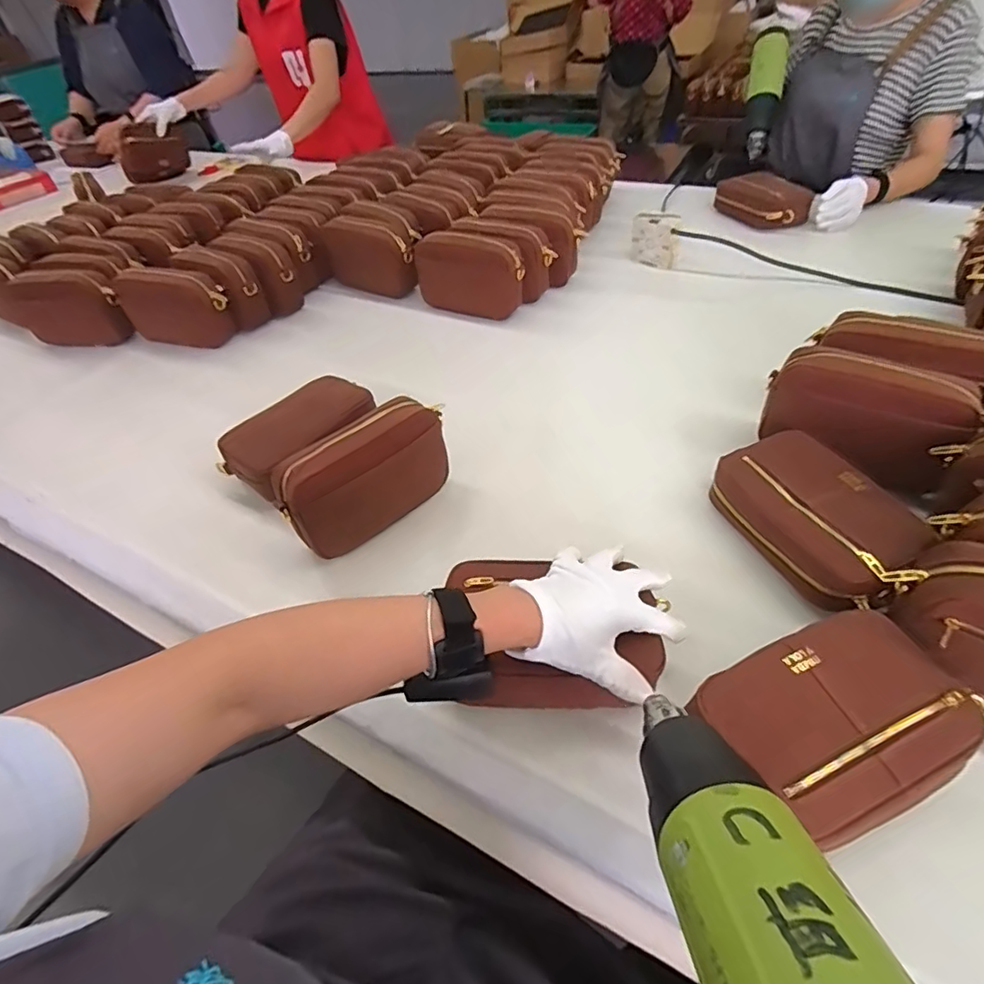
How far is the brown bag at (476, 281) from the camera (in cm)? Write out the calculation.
Endpoints: (416, 272), (524, 272)
Physical span ≈ 19.1 cm
Apparent span = 524 - 416 = 108 px
Focal length ≈ 540 px
Distance = focal length · physical span / apparent span = 540 · 19.1 / 108 = 95.5 cm
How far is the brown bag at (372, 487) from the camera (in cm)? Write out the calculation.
Endpoints: (279, 509), (441, 414)
Physical span ≈ 21.5 cm
Apparent span = √((441 - 279)² + (509 - 414)²) = 188 px
Distance = focal length · physical span / apparent span = 540 · 21.5 / 188 = 61.8 cm
